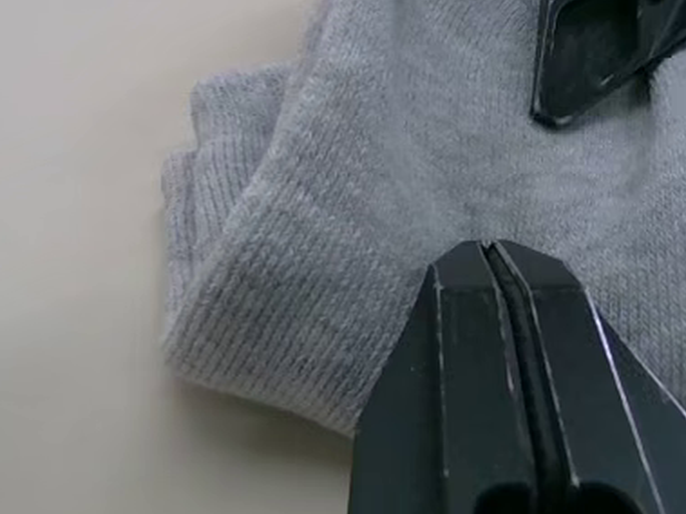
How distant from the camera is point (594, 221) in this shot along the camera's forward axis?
0.338 feet

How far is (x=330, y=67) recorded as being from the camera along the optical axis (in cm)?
10.2

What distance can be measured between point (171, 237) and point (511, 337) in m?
0.060

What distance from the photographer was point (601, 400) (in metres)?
0.062

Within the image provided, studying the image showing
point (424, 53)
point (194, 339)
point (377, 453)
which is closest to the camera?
point (377, 453)

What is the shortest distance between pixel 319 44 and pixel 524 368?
0.063m

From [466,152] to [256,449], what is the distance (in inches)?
2.22

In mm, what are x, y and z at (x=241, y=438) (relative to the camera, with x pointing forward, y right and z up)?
(94, -13, -23)

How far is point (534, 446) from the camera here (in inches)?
2.45

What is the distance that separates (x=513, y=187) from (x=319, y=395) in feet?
0.155

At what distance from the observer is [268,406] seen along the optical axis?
90mm

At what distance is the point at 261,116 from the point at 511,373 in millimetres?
63

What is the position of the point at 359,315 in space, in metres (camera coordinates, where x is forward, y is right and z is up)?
(0.088, 0.002, -0.007)

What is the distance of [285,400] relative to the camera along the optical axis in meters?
0.088

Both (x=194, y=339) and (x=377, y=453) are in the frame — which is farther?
(x=194, y=339)

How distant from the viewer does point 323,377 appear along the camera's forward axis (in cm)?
8.7

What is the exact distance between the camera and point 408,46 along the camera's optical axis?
0.123 metres

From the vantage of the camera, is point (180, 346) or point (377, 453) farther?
point (180, 346)

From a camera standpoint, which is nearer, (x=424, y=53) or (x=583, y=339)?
(x=583, y=339)

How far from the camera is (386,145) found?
0.339 feet

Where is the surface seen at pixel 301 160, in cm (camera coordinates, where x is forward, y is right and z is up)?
(9.1, -0.5, 1.2)

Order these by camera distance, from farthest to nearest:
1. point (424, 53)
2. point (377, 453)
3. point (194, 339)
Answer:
point (424, 53) > point (194, 339) > point (377, 453)
